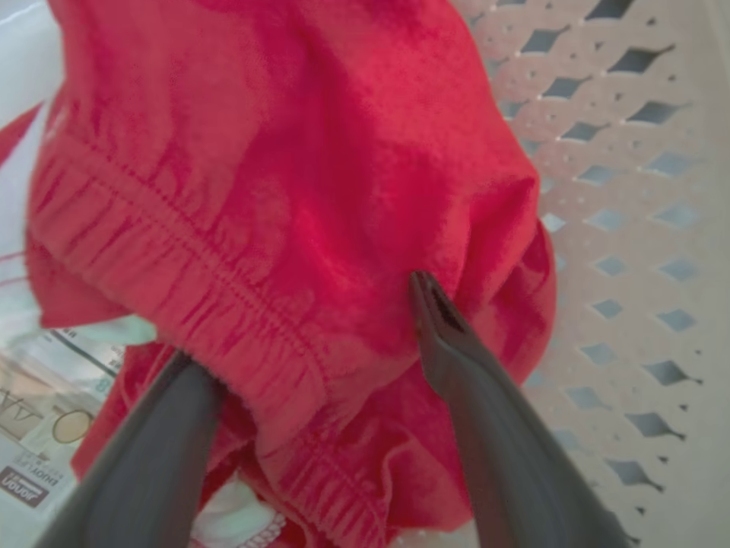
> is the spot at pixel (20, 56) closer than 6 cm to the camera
No.
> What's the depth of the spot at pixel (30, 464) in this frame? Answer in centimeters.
9.2 cm.
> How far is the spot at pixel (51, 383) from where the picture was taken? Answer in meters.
0.092 m.
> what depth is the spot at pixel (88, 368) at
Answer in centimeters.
9.5 cm.
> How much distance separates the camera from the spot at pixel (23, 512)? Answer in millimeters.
93 mm.
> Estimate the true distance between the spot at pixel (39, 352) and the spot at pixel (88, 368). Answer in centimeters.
1.3 cm.
